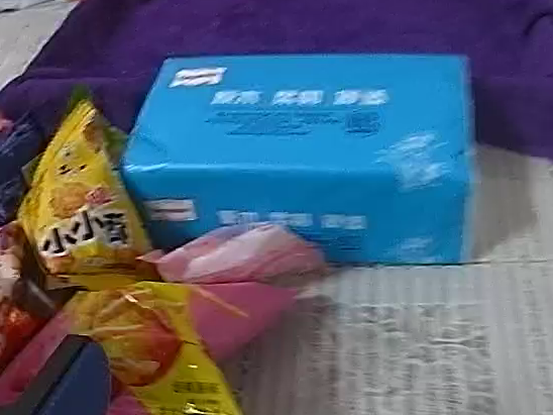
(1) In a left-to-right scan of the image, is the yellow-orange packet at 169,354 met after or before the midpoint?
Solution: before
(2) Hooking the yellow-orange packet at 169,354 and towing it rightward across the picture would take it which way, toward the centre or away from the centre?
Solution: toward the centre
